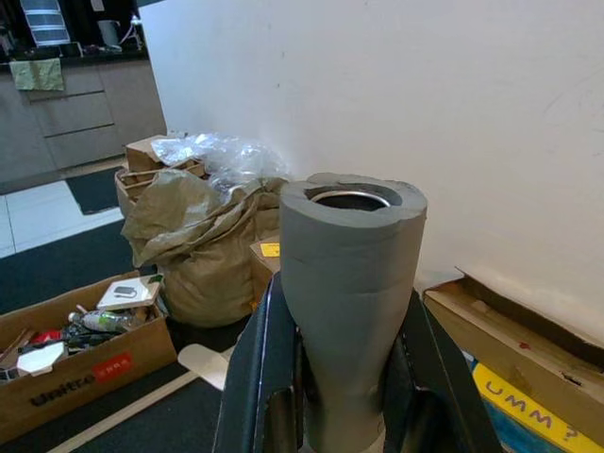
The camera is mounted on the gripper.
Depth of the foam grip near (349, 274) from the viewer?
A: 9 cm B: 6 cm
-> B: 6 cm
Looking at this photo, would you say pixel (397, 41) is nearer to the camera than pixel (114, 366)?
A: Yes B: No
-> A: Yes
Compare pixel (505, 386) with pixel (377, 331): which one is closer to the camera?
A: pixel (377, 331) B: pixel (505, 386)
-> A: pixel (377, 331)
Would you say pixel (493, 362) or pixel (124, 299) is farther from the camera?
A: pixel (493, 362) B: pixel (124, 299)
-> B: pixel (124, 299)
